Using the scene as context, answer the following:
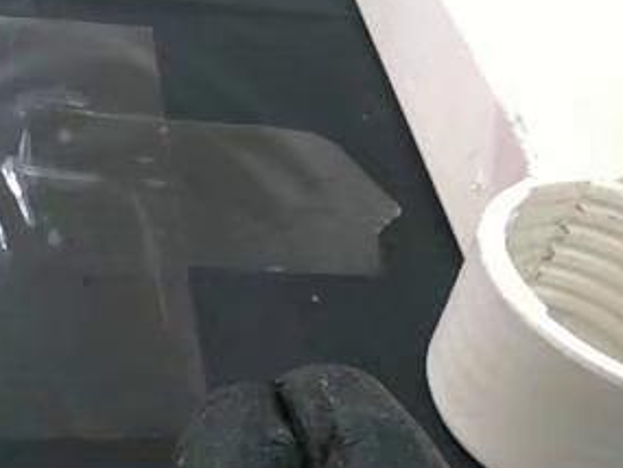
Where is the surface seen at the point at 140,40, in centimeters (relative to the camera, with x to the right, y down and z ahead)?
(-5.5, -6.2, 28.8)

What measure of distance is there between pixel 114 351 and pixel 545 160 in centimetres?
10.7

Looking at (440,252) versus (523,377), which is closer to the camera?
(523,377)

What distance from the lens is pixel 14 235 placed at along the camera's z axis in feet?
0.695

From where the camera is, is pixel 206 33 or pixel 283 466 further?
pixel 206 33

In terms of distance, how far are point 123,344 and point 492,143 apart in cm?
10.2

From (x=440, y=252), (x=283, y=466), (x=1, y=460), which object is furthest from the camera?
(x=440, y=252)

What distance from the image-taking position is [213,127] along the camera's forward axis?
0.858 feet

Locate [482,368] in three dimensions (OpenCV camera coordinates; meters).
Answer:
(0.034, 0.027, 0.179)

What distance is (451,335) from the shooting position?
0.625 feet

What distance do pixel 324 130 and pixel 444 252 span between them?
5.7 cm

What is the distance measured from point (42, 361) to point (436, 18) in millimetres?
147

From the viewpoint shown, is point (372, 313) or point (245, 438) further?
point (372, 313)

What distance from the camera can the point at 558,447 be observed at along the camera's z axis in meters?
0.173

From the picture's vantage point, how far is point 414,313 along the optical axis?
0.723 feet

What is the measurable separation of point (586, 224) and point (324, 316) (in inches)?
2.44

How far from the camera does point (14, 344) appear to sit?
0.187 meters

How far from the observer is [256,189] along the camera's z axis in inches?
9.65

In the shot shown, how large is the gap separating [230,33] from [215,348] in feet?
0.449

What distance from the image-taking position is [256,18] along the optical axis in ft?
1.024

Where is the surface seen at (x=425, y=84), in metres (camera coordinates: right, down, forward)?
(0.032, -0.043, 0.267)

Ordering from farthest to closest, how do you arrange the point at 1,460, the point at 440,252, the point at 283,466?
the point at 440,252 > the point at 1,460 > the point at 283,466

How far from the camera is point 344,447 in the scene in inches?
2.93
